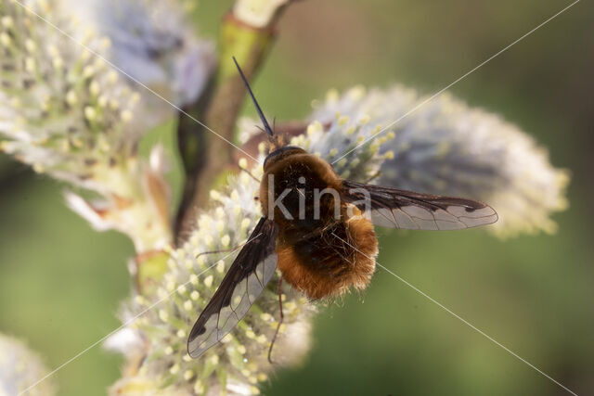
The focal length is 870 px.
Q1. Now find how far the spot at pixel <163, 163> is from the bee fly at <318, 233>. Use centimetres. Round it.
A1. 2

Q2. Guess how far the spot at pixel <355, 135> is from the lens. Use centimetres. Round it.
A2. 7

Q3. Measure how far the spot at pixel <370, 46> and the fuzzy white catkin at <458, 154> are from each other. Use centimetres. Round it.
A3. 3

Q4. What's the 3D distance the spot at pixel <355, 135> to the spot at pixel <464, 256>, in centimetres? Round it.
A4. 3

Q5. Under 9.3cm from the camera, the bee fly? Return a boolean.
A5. True

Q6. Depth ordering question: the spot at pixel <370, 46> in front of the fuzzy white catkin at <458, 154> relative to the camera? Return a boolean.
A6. False

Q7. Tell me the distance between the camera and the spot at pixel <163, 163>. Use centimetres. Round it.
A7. 7

